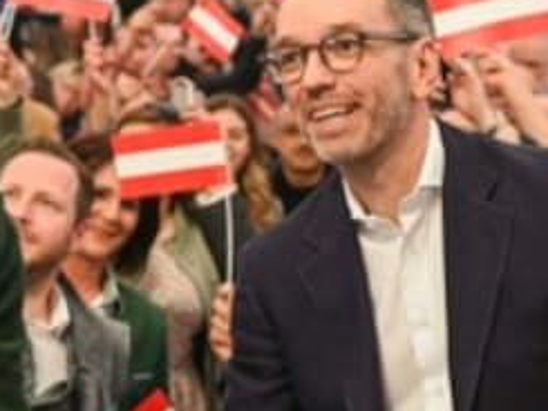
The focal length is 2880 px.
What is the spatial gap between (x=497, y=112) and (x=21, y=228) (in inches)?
57.6

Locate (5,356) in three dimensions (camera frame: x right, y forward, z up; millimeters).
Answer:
(-437, 4684, -246)

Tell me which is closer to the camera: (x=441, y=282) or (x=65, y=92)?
(x=441, y=282)

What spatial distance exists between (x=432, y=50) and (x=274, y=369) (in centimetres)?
58

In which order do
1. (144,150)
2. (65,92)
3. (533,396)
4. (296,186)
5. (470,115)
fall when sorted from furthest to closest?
(65,92) > (296,186) > (144,150) > (470,115) > (533,396)

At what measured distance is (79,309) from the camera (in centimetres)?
690

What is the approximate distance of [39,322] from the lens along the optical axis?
6.79m

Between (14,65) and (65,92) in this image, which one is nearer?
(14,65)

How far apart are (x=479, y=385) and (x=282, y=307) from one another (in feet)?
1.19

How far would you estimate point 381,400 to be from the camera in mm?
4529

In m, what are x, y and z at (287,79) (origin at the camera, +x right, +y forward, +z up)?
(0.02, 4.56, 0.20)

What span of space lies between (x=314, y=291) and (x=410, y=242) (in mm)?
176

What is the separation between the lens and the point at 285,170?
9687mm

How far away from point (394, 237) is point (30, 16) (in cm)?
1303

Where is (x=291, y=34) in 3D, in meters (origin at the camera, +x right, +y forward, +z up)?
(0.03, 4.54, 0.27)

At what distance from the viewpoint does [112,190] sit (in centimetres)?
807

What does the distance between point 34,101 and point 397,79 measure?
22.6 ft

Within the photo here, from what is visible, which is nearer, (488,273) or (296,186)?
(488,273)

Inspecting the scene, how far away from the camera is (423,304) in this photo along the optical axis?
4.59 metres

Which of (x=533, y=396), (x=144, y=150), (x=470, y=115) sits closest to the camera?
(x=533, y=396)

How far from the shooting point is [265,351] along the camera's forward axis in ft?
15.5

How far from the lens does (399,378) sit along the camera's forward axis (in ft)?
15.0

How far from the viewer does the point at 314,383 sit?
459cm
